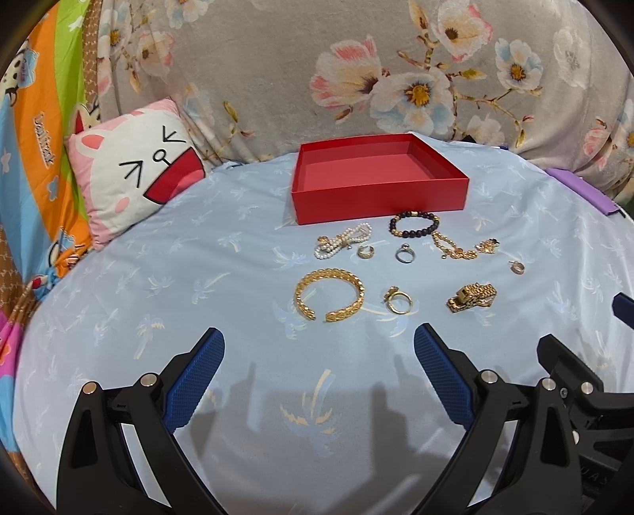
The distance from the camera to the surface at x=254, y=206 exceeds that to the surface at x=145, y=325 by eight inches.
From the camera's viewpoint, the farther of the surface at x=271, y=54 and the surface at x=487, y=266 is the surface at x=271, y=54.
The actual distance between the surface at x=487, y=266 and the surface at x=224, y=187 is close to nineteen inches.
